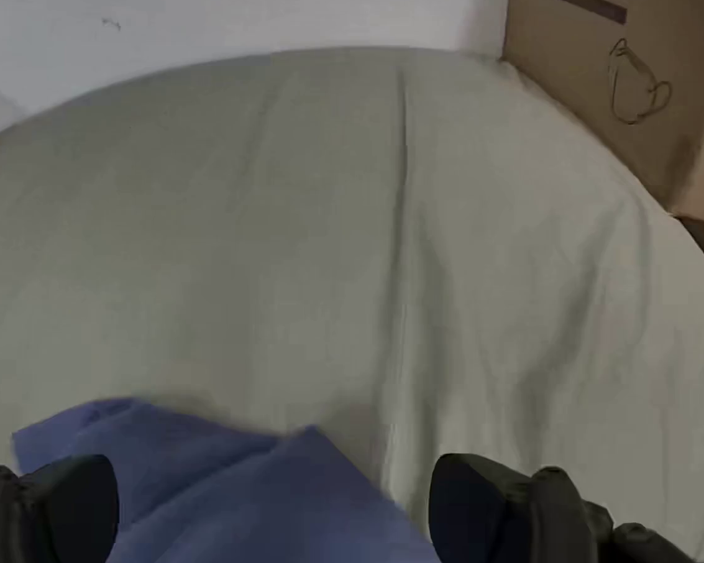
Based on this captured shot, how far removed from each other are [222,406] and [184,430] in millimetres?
27

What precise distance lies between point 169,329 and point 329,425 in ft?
0.399

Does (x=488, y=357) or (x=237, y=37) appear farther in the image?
(x=237, y=37)

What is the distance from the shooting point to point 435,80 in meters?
0.537

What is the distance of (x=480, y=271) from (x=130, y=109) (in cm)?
62.0

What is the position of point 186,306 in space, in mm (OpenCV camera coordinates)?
(-112, 17, 221)

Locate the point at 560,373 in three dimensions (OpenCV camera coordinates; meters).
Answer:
(0.137, 0.055, 0.201)

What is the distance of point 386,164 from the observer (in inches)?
13.40

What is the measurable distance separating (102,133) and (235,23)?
1.390 feet

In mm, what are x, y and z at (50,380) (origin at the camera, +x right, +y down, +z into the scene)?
(-203, 67, 172)

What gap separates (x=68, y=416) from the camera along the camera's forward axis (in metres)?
0.161

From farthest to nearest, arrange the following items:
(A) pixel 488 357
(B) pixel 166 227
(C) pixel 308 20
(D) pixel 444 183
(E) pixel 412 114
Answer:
(C) pixel 308 20 → (E) pixel 412 114 → (D) pixel 444 183 → (B) pixel 166 227 → (A) pixel 488 357

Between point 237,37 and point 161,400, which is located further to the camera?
point 237,37

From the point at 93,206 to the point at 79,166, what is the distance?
13.9 cm

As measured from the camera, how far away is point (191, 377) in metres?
0.187

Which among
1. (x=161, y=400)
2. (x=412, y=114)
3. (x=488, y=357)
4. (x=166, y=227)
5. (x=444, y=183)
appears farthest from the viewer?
(x=412, y=114)

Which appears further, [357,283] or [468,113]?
[468,113]

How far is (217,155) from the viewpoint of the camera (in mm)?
357

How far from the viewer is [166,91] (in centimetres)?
54.4

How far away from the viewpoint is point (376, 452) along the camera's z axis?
6.60 inches

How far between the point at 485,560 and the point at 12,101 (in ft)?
4.113

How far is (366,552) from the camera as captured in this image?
5.12 inches

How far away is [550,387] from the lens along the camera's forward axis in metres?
0.195
